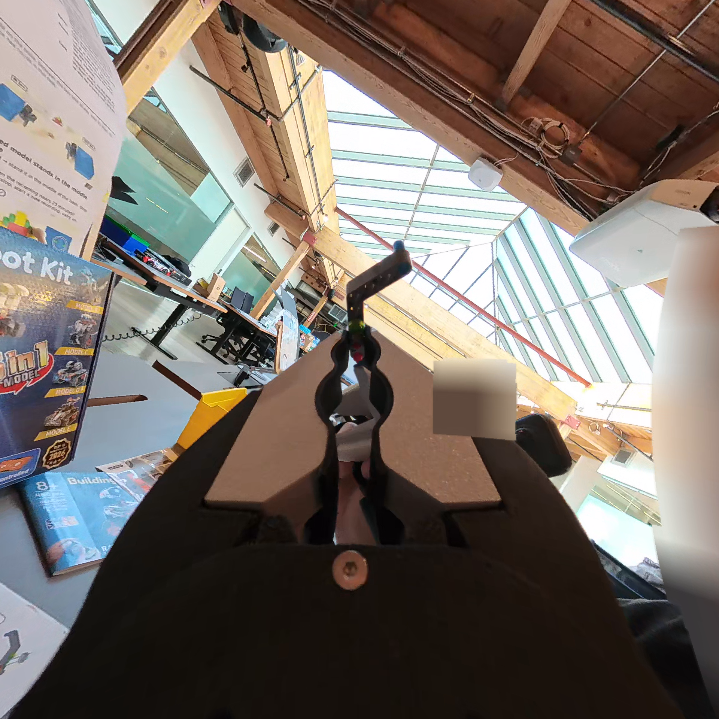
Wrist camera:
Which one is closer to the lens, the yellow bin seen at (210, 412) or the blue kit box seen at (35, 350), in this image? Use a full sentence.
The yellow bin seen at (210, 412) and the blue kit box seen at (35, 350) differ in depth, and the closer of them is the blue kit box.
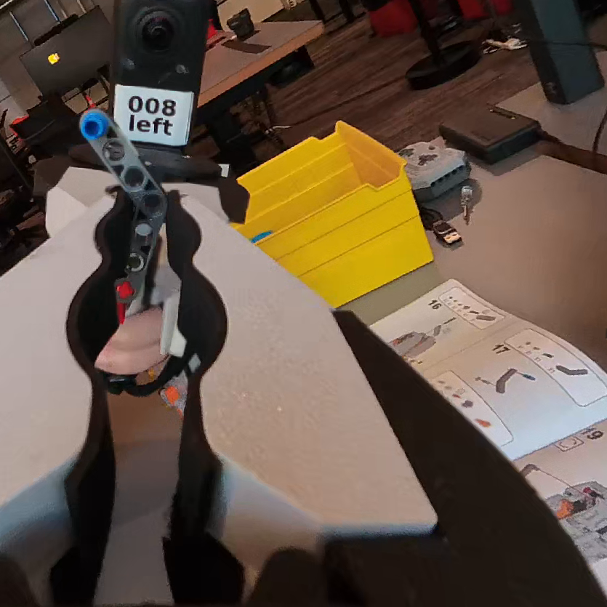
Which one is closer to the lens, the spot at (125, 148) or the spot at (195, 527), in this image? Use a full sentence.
The spot at (125, 148) and the spot at (195, 527) differ in depth, and the closer of them is the spot at (125, 148).
